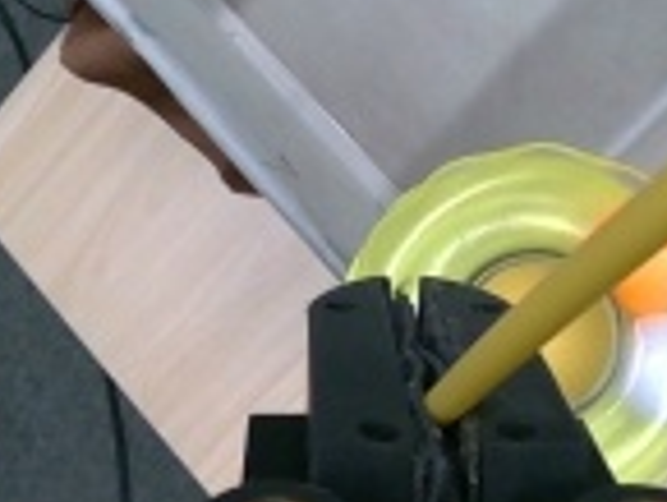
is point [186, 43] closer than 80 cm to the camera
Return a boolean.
true
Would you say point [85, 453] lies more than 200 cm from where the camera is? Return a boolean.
false
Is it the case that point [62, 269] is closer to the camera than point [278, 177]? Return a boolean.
false
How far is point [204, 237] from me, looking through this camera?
Roughly 54.7 cm.
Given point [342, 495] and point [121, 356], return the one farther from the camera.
Point [121, 356] sits farther back.
